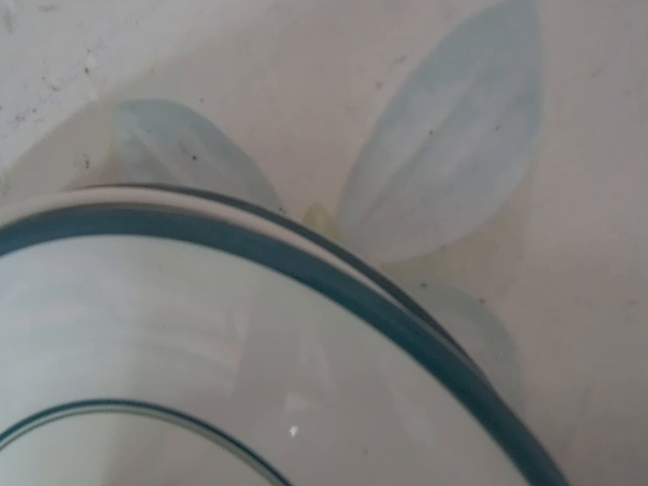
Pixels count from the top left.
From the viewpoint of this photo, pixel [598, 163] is 9.5 cm away.
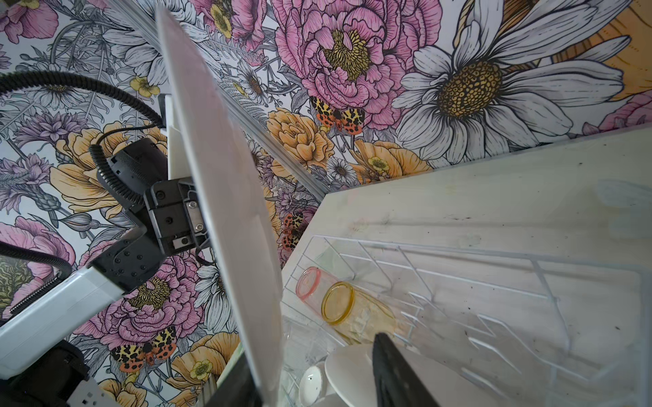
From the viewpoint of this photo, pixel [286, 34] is 47.9 cm away.
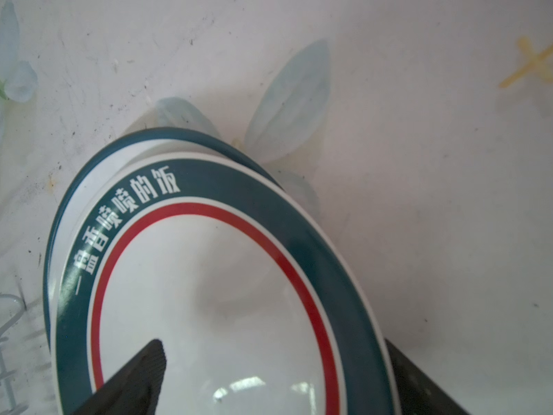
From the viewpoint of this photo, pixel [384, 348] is 7.7 cm away.
